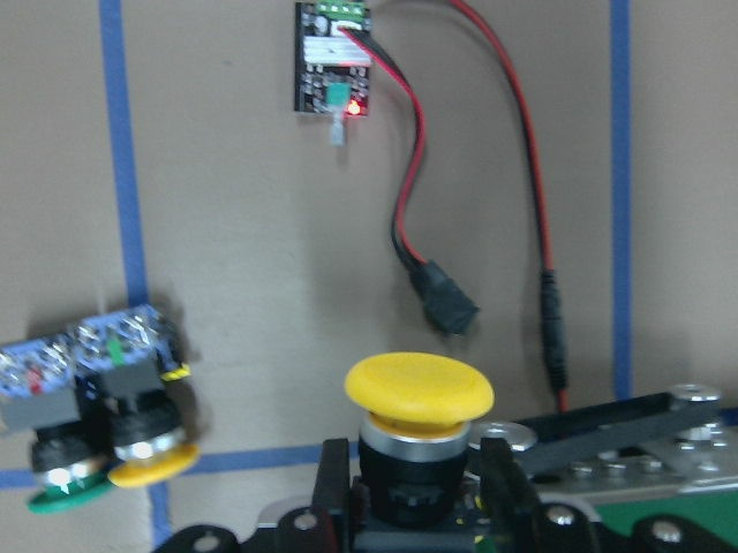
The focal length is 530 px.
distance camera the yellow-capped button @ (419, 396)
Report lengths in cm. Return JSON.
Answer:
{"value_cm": 13.5}
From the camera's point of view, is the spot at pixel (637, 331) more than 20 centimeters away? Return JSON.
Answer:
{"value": true}
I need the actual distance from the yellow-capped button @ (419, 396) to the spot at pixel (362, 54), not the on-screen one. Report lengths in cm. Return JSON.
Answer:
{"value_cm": 17.3}
